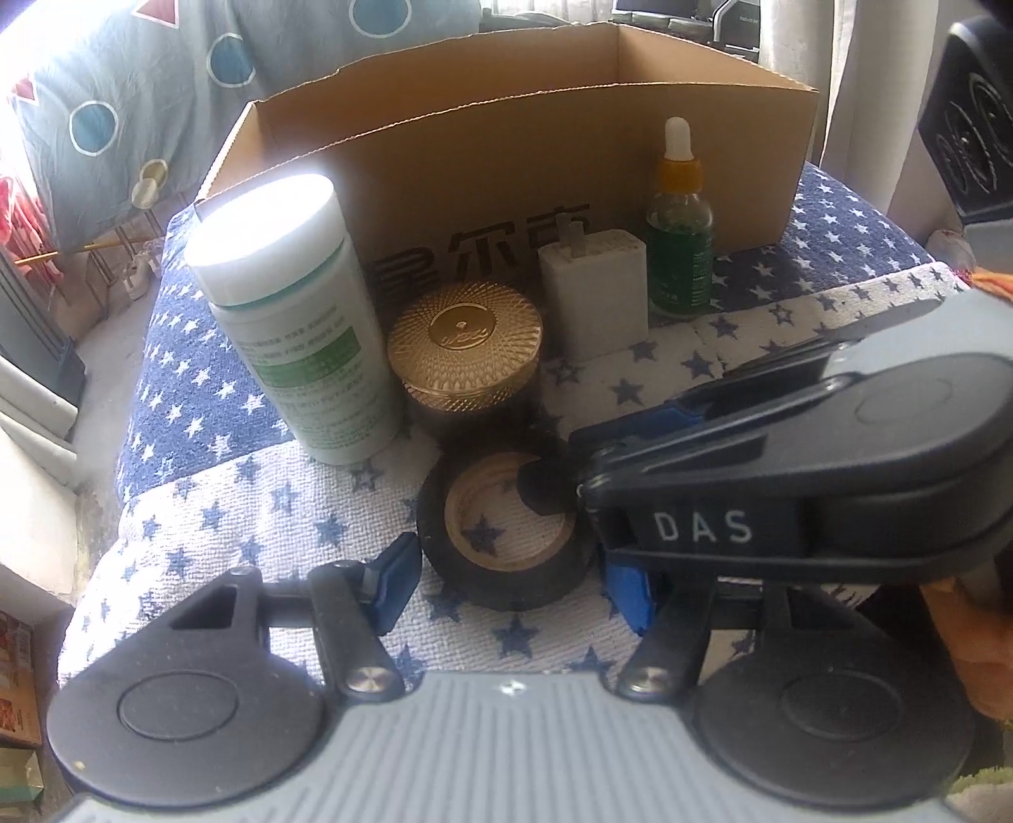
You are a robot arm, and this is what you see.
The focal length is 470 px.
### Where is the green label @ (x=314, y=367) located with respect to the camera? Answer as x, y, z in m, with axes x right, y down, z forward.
(-0.064, -0.023, 0.145)

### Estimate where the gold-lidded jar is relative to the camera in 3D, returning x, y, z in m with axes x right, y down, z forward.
(-0.016, -0.030, 0.165)

